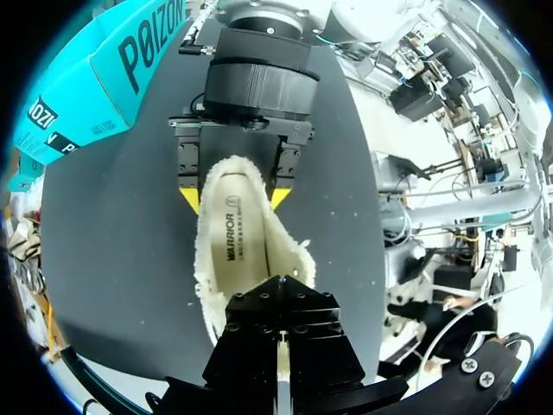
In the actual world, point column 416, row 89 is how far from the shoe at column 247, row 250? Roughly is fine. 2121 mm
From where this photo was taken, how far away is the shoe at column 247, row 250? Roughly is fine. 188 mm
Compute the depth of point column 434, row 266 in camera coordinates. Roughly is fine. 1388 mm
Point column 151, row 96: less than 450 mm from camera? yes
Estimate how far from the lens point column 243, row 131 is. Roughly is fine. 236 mm
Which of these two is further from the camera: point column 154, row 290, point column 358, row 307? point column 358, row 307
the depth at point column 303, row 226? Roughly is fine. 247 mm
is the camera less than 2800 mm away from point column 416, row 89 yes
